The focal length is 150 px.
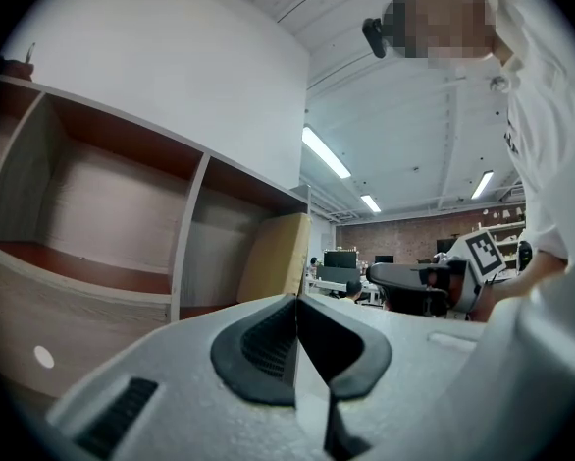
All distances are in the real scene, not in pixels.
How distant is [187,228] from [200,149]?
120 mm

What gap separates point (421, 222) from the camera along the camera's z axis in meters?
3.602

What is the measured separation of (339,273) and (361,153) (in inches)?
81.45

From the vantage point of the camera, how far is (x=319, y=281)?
2.527 metres

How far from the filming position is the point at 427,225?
3.471m

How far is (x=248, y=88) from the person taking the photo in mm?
393

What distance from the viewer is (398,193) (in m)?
3.149

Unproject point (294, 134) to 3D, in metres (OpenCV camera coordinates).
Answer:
(0.028, -0.411, 0.559)

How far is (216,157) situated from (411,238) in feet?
17.501

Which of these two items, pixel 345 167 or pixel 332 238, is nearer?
pixel 345 167

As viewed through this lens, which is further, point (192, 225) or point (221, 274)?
point (221, 274)

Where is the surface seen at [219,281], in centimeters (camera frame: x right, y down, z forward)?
(-15.9, 12.0, 32.4)

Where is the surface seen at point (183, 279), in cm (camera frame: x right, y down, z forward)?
(-21.4, 10.3, 26.8)

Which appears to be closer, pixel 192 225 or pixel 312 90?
pixel 192 225

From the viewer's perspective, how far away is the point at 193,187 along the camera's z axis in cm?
18.7

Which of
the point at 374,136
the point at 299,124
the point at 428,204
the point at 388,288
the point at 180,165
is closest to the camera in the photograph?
the point at 388,288

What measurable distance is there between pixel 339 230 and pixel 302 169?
3.368m

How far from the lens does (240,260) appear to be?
1.202 feet

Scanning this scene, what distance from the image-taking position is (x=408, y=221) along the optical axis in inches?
152.91

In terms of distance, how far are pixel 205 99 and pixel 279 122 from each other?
0.936ft

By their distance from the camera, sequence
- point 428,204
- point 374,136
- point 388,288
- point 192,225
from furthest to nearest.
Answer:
point 428,204
point 374,136
point 192,225
point 388,288

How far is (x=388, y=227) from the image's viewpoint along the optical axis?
429.5cm
